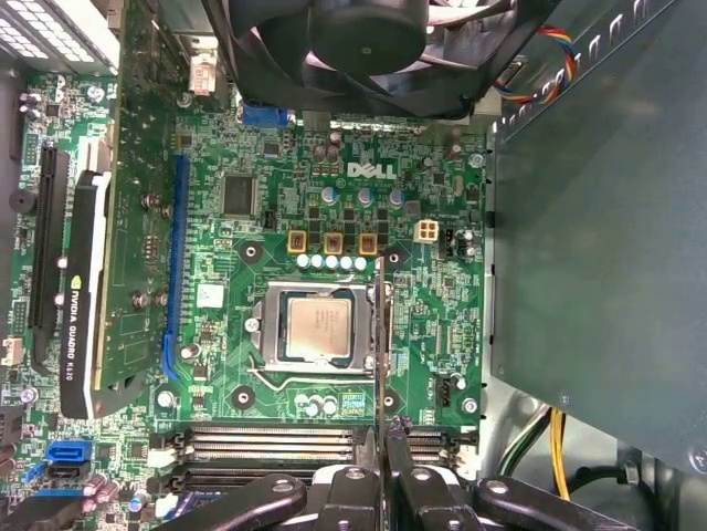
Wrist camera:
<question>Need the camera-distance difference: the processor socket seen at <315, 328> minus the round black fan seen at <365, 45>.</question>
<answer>~0.087 m</answer>
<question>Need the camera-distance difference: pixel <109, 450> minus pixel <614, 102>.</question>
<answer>~0.071 m</answer>
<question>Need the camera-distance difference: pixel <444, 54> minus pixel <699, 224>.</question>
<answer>~0.057 m</answer>
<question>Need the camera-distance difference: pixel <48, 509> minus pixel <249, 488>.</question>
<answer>~0.094 m</answer>
